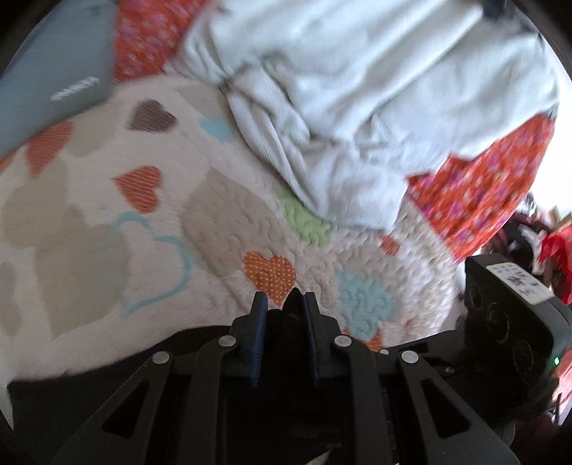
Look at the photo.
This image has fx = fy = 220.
**Question:** The cream quilt seen at <107, 222> is how far from the camera? No need to be exact. Spell it out.
**Answer:** Six inches

**Question:** How far off is the crumpled pale grey garment seen at <358, 89> from whoever took this picture? No need to be exact. Spell it out.
**Answer:** Ten inches

**Question:** I want to know how far the cream quilt seen at <107, 222> is from the spot at pixel <330, 311>. No need to be exact. Spell it out.
**Answer:** Ten inches

**Question:** I need the actual distance from the crumpled pale grey garment seen at <358, 89> to the spot at pixel <220, 189>, not the on-screen one. No need to be exact. Spell it out.
**Answer:** Ten inches

